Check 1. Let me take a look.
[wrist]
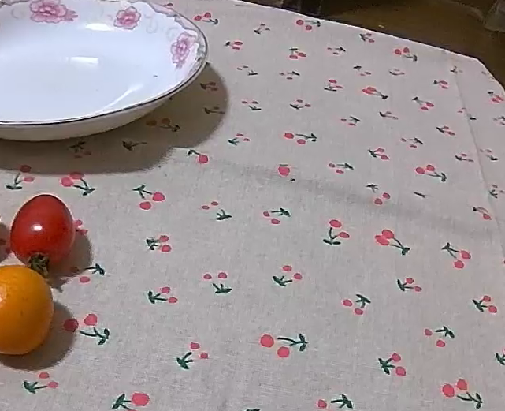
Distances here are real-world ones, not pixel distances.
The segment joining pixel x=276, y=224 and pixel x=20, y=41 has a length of 236mm.
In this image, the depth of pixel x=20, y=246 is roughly 236mm.
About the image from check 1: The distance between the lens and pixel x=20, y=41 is 387mm.
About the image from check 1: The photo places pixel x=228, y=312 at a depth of 247mm.
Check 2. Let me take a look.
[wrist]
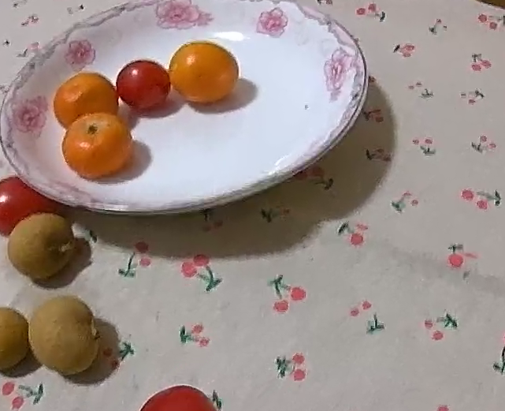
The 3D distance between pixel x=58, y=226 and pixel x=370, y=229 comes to 137mm.
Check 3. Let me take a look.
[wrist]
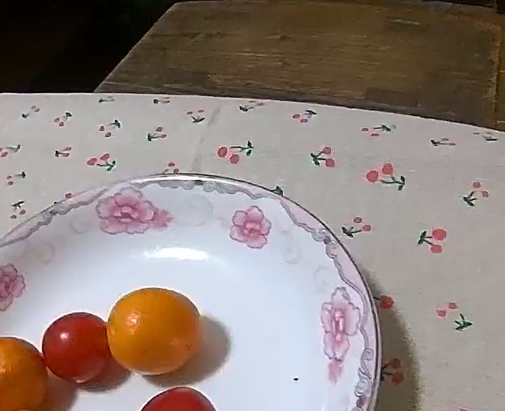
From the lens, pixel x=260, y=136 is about 316mm away.
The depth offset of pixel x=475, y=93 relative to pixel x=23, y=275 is 96mm.
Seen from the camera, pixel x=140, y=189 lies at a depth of 266mm.
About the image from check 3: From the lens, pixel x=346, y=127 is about 306mm away.
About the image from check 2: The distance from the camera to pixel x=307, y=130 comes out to 287mm.
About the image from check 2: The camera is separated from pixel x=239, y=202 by 270mm.
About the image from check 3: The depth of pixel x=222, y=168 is 312mm.
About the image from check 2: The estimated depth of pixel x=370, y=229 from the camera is 257mm.
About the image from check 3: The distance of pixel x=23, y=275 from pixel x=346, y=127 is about 178mm.
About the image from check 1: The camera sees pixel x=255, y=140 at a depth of 346mm.
